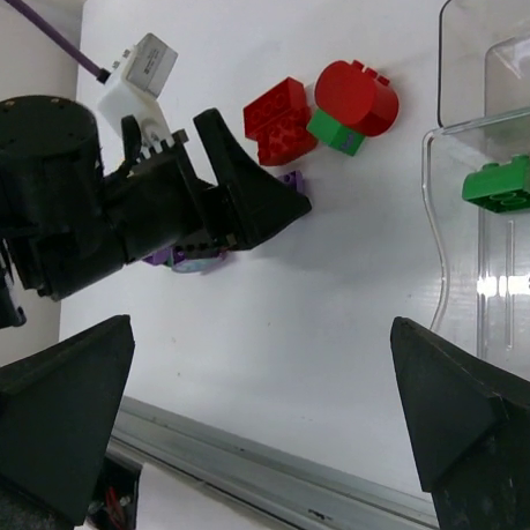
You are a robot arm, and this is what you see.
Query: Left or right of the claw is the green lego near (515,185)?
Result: right
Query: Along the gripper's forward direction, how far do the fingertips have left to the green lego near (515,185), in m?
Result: 0.097 metres
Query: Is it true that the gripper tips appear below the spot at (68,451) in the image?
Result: no
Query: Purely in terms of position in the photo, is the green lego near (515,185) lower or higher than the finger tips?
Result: higher
